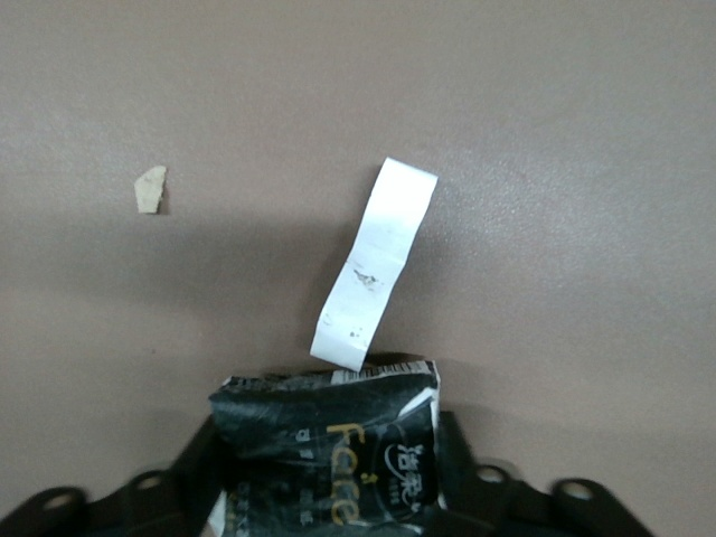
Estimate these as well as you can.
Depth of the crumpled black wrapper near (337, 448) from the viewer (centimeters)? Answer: 13.2 centimeters.
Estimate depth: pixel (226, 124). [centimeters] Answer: 15.7 centimeters.
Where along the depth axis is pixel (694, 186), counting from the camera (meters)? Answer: 0.149 meters.
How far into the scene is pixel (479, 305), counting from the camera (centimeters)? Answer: 15.7 centimeters.
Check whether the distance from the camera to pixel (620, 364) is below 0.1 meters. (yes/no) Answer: No.
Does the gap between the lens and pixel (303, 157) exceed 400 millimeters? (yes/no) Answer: No.
